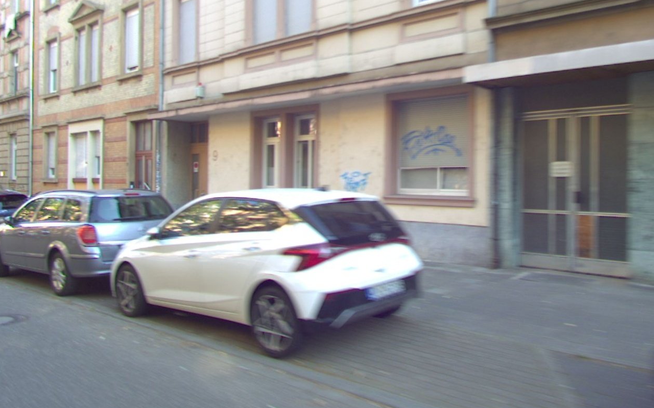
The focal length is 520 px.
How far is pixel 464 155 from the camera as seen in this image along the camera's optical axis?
934 cm

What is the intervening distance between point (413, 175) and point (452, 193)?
1089 millimetres

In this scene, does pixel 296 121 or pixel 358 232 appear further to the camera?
pixel 296 121

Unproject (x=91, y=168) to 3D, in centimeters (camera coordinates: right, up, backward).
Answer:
(-859, 130, -2000)

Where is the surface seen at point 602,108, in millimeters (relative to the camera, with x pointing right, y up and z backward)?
(4290, 1449, -7697)

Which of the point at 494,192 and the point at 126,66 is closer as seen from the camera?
the point at 494,192

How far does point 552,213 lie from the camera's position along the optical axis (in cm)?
825

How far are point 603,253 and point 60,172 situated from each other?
20.4 metres

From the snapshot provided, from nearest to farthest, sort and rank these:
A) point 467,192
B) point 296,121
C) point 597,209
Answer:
point 597,209
point 467,192
point 296,121

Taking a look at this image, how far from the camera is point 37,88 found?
2351 centimetres

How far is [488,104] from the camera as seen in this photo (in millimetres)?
8692

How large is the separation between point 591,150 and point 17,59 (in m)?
26.6

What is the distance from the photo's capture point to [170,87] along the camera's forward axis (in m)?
15.9

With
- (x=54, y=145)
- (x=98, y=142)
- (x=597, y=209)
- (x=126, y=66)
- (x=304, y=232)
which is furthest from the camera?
(x=54, y=145)

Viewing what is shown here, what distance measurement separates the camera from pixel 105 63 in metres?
19.1

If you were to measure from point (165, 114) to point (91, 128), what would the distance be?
6198mm

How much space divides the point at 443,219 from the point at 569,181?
2280mm

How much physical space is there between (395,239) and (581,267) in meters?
4.46

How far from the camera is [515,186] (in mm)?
8628

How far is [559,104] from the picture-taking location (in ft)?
26.8

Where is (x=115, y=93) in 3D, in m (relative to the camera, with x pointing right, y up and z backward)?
(-7.19, 3.72, -18.44)

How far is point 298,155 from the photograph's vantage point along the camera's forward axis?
12.8 m

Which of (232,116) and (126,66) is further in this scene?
(126,66)
